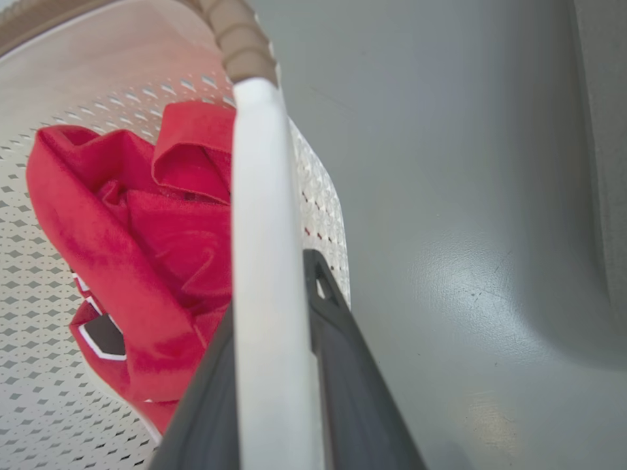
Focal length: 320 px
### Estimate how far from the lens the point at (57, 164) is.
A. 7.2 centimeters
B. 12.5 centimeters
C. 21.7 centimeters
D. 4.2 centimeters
B

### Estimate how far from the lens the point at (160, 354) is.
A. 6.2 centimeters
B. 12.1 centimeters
B

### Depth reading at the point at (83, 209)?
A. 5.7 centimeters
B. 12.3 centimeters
B

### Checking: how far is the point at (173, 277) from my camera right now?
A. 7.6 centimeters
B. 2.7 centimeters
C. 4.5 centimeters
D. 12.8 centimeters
D

